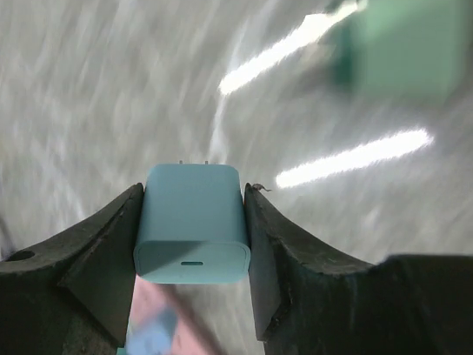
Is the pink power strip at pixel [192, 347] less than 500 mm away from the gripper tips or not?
Yep
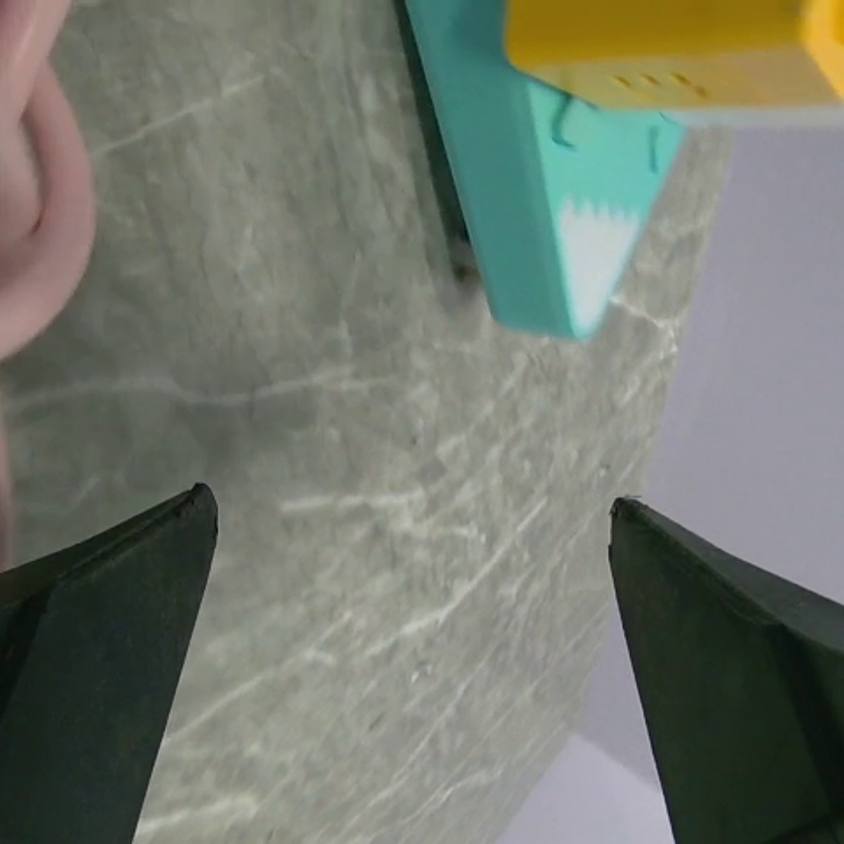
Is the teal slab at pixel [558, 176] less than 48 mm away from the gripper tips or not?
Nope
